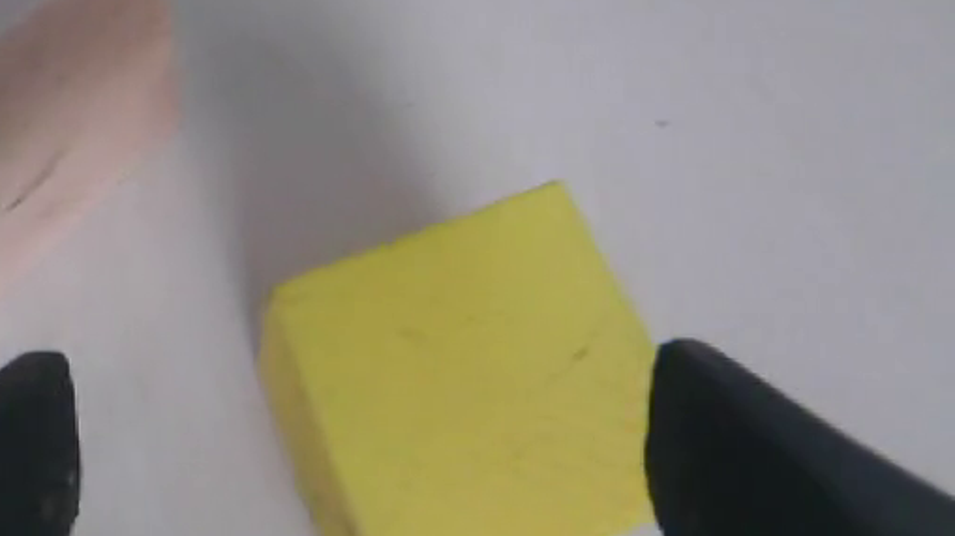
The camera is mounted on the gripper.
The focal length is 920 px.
Prompt: How far apart are the jaw tips and the yellow cube at 456,372? Give it in centimetres. Number only.
Response: 3.6

